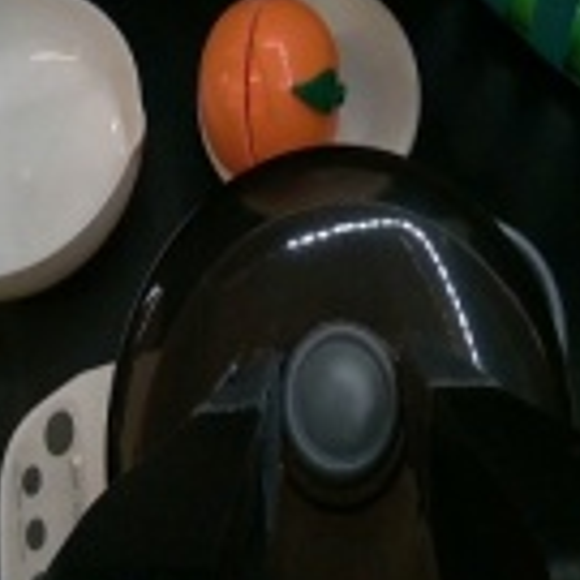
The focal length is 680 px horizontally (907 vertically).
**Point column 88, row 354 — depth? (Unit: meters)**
about 0.291 m

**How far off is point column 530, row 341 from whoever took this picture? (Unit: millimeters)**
about 167 mm

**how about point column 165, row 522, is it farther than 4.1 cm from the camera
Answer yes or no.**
yes

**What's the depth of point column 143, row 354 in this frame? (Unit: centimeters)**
about 17.4 cm

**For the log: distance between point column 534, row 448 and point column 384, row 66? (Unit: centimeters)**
about 24.2 cm

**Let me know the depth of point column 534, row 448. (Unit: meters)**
about 0.093 m

